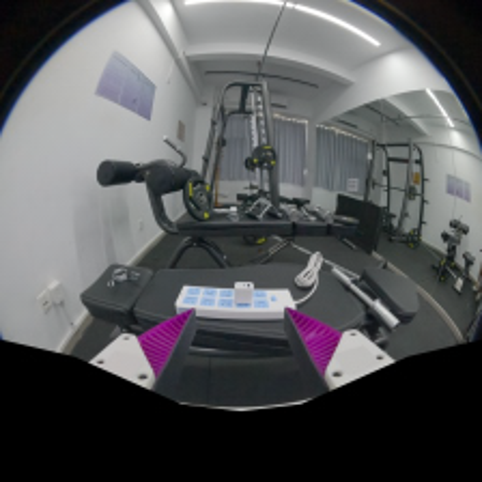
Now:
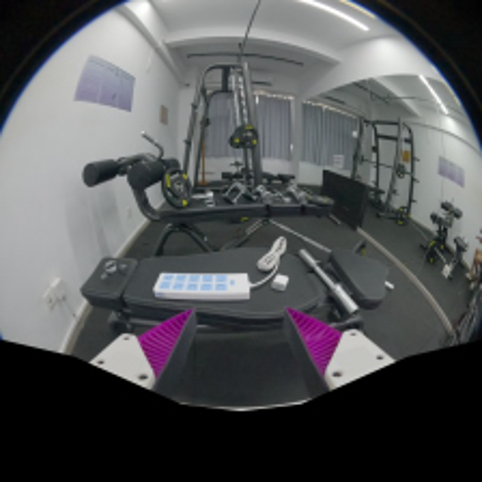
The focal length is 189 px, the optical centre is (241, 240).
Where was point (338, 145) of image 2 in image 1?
[351, 170]
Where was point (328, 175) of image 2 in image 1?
[342, 199]
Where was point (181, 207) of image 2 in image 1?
[203, 220]
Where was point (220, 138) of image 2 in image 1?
[235, 161]
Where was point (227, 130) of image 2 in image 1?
[242, 152]
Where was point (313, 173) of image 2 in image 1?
[325, 198]
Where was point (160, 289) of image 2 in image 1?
[184, 304]
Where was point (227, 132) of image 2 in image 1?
[242, 154]
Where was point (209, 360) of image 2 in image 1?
[226, 387]
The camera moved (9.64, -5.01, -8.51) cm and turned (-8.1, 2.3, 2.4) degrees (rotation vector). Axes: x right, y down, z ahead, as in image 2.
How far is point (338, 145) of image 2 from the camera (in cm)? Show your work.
Same point in image 1: (351, 170)
Lens distortion: too large to triangulate
Depth by eye ≈ 434.1 cm
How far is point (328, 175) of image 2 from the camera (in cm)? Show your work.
Same point in image 1: (342, 199)
Lens distortion: too large to triangulate
Depth by eye ≈ 295.2 cm
